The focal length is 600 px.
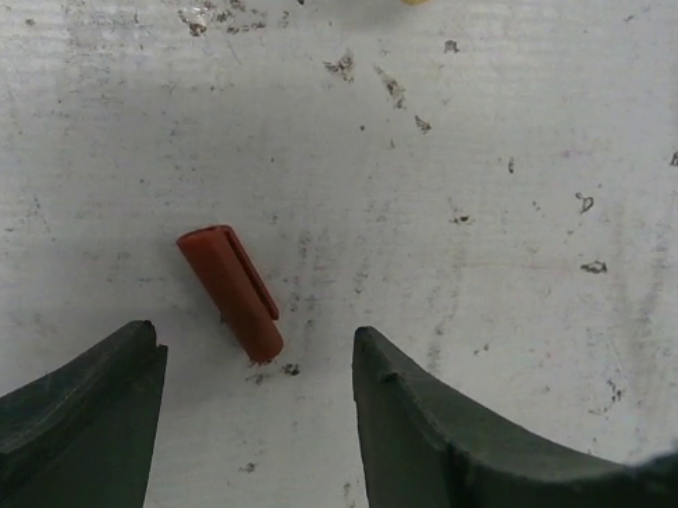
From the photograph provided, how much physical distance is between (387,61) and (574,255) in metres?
0.09

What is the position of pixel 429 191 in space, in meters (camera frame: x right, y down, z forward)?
(0.026, -0.018, 0.182)

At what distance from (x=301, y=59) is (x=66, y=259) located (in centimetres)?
8.0

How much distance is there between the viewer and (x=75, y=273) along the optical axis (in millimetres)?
151

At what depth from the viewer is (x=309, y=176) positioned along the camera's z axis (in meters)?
0.17

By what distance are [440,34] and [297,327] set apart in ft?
0.30

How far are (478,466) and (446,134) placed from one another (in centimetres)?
12.9

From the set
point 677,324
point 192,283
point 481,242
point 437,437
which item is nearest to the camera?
point 437,437

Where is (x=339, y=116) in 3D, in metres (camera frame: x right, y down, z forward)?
(0.000, -0.038, 0.166)

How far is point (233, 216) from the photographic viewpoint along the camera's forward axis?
16.2 cm

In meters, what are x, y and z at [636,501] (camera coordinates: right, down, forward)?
(0.017, 0.014, 0.036)

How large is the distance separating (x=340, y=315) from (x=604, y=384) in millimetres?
111

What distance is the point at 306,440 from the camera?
189 mm

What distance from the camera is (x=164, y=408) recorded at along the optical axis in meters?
0.17

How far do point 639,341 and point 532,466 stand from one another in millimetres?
184

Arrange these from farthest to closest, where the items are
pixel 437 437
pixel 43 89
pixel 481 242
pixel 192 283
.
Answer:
pixel 481 242
pixel 192 283
pixel 43 89
pixel 437 437

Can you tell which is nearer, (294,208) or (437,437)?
(437,437)

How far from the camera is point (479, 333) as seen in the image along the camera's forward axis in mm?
203

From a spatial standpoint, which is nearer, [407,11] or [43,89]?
[43,89]

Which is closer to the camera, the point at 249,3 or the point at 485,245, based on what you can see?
the point at 249,3

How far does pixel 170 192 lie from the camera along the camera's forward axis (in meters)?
0.15

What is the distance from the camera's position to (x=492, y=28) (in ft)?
0.58

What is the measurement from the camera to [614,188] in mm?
207
